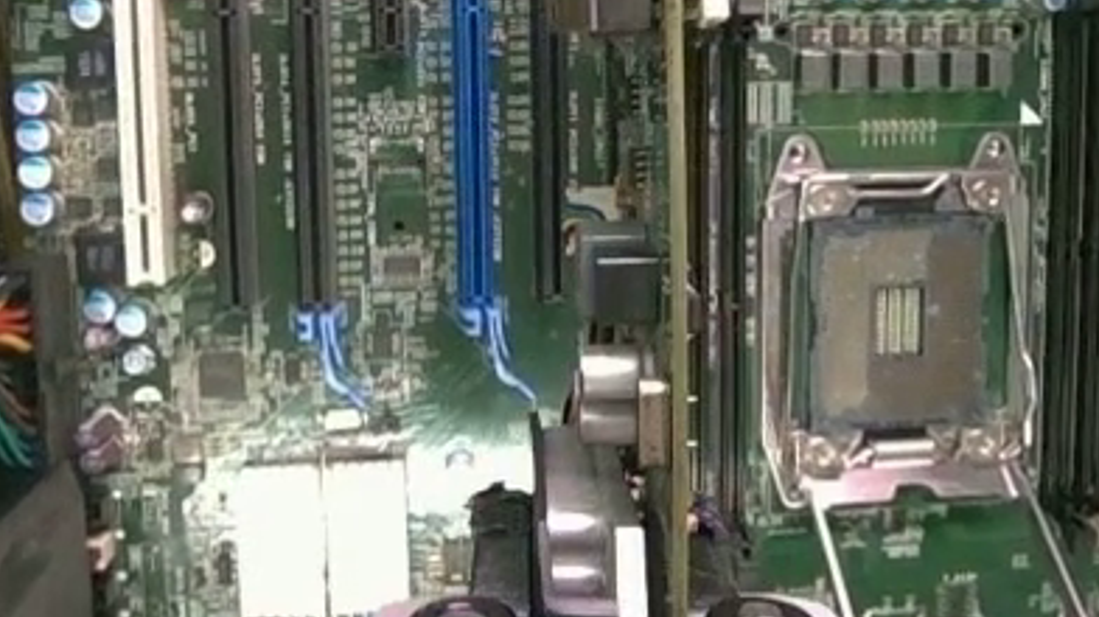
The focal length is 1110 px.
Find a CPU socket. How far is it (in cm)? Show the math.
Position in the image: (895, 315)
Edge pixels: (895, 172), (895, 495)
Size in pixels = 495 - 172 = 323 px
True size ≈ 8.7 cm
Distance from the camera = focal length · true size / size in pixels = 1110 · 8.7 / 323 = 29.9 cm
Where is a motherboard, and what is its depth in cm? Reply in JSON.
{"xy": [371, 234], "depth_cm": 28.7}
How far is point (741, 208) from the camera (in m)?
0.294
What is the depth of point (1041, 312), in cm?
30.8
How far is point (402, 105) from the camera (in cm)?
28.5
